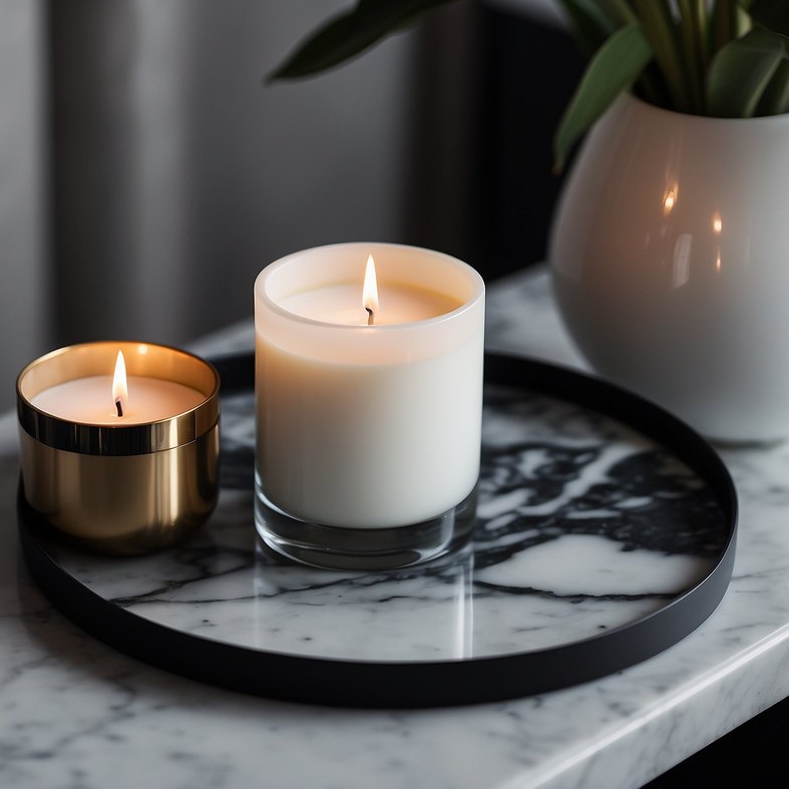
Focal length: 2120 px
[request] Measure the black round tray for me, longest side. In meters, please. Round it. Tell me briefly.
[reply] Looks like 0.27 meters.
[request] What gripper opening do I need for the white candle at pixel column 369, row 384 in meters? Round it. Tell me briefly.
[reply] I'd put it at 0.09 meters.
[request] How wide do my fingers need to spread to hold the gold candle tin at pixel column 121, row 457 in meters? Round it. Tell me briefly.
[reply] I'd say 0.09 meters.
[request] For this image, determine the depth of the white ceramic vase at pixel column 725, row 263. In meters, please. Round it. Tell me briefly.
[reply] Roughly 0.91 meters.
